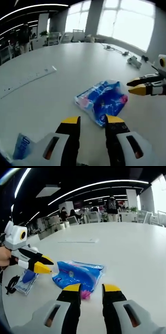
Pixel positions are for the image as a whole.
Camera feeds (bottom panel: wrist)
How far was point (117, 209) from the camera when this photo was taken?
2025 millimetres

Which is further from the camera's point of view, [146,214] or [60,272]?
[146,214]

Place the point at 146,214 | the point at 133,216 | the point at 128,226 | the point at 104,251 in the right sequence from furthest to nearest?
the point at 133,216, the point at 146,214, the point at 128,226, the point at 104,251

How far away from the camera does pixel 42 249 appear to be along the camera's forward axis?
0.479 meters

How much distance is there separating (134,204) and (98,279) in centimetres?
580.2

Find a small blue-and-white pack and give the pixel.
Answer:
(25, 280)

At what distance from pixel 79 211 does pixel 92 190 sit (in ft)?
8.027

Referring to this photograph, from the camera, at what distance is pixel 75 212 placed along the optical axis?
2746mm

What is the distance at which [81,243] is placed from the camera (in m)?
0.400

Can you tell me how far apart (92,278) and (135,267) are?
5.18 inches

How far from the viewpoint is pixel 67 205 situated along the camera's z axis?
485.3 cm

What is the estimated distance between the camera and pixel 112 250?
27.4 cm

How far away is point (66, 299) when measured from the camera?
64 mm

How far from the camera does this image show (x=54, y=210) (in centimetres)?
497.3

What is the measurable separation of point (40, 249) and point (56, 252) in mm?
218

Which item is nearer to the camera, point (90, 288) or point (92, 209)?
point (90, 288)

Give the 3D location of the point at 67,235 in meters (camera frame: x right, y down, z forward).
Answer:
(-0.146, -0.147, 0.651)

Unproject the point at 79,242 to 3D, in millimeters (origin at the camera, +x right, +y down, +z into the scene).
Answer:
(-17, -49, 422)
